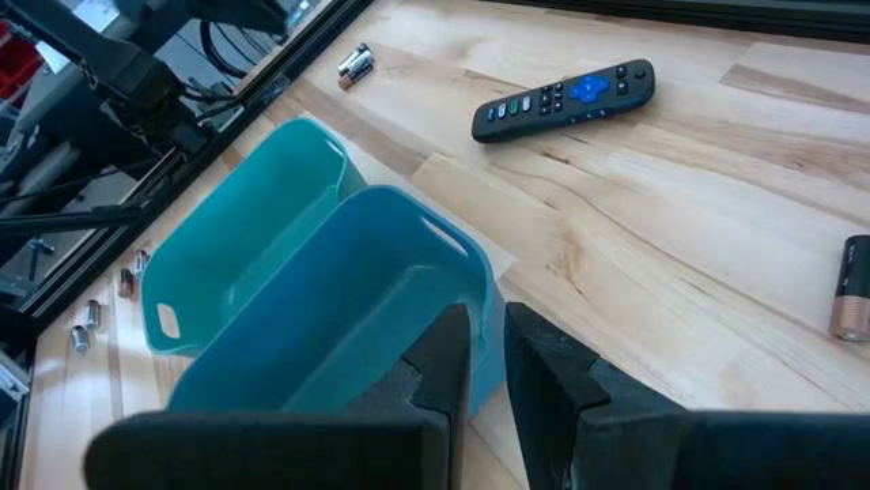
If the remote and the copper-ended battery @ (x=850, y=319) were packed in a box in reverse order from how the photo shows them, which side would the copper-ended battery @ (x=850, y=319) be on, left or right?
Left

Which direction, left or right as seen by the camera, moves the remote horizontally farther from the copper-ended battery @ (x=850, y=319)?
Left

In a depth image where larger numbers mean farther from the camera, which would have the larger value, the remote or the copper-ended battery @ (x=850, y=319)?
The remote

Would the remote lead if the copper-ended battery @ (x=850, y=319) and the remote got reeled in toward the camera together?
No

